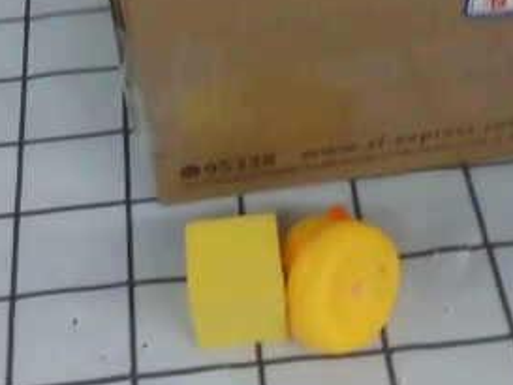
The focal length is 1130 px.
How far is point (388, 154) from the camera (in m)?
0.48
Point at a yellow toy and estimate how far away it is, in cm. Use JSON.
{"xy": [232, 252], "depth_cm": 42.9}
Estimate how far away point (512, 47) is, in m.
0.43
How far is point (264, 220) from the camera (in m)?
0.44
